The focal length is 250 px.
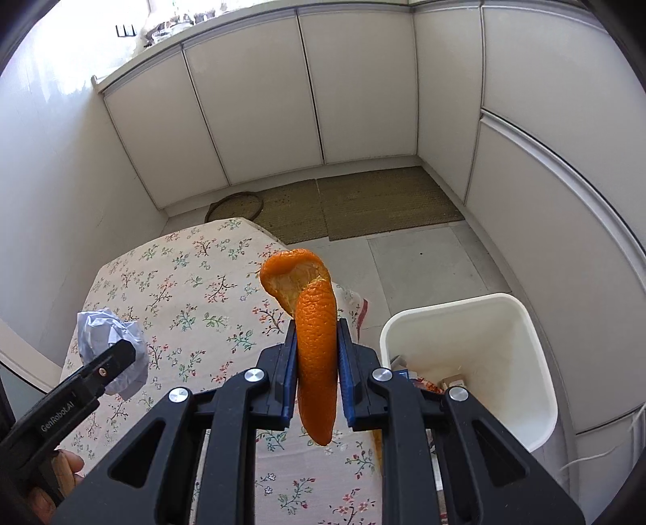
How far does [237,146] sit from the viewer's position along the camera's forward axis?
856mm

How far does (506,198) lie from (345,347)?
0.621 metres

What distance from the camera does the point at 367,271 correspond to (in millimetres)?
697

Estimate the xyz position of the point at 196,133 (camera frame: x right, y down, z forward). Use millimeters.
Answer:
(-468, -515, 777)

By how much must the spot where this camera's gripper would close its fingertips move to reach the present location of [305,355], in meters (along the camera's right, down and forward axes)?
(-0.006, -0.001, -0.033)

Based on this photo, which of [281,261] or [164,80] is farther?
[164,80]

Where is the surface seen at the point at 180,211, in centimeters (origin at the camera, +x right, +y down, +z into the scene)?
(-67.3, -27.5, 106.6)

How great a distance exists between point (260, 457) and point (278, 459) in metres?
0.021

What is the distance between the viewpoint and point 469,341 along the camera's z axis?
34.6 centimetres

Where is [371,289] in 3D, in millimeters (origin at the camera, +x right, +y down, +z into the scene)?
(143, 60, 655)

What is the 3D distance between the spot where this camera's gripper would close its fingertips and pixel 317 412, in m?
0.043

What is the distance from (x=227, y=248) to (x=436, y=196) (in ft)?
2.631

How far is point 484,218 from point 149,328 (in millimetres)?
840

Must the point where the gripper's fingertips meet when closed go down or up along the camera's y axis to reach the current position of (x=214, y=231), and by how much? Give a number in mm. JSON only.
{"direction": "up", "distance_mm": 108}

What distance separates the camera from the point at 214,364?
29.4cm

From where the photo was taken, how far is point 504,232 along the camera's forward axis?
51.1 centimetres

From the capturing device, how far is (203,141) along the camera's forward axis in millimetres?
809

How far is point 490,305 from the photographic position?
0.951 feet

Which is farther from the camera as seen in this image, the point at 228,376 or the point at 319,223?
the point at 319,223

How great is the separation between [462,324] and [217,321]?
14.12 inches

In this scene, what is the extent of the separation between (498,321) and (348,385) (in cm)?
35.4

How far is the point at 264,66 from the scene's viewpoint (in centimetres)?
62.9

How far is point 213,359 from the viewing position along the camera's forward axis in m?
0.300

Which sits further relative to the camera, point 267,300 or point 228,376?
point 267,300

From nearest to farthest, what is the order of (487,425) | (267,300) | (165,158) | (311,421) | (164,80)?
(487,425)
(311,421)
(267,300)
(164,80)
(165,158)

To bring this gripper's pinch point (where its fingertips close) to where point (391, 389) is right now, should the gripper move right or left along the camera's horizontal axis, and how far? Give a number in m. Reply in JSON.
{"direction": "right", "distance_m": 0.022}

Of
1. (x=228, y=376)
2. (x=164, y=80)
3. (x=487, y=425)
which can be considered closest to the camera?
(x=487, y=425)
